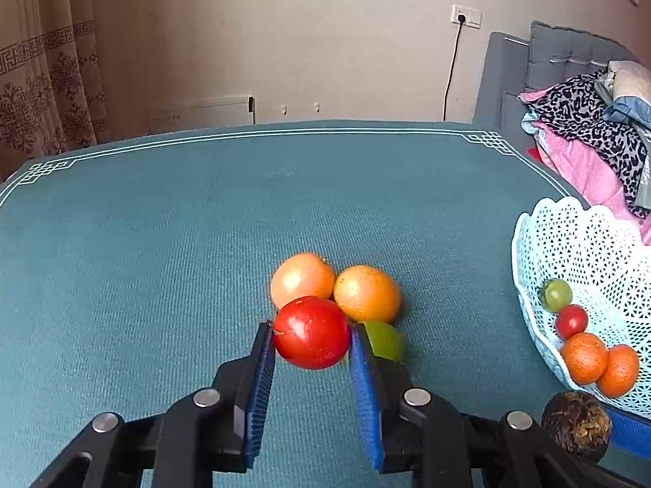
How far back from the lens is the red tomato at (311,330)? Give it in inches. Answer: approx. 4 in
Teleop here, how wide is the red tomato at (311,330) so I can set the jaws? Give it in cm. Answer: approx. 3 cm
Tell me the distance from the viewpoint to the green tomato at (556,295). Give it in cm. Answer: approx. 21 cm
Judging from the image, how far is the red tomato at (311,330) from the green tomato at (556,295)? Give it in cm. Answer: approx. 21 cm
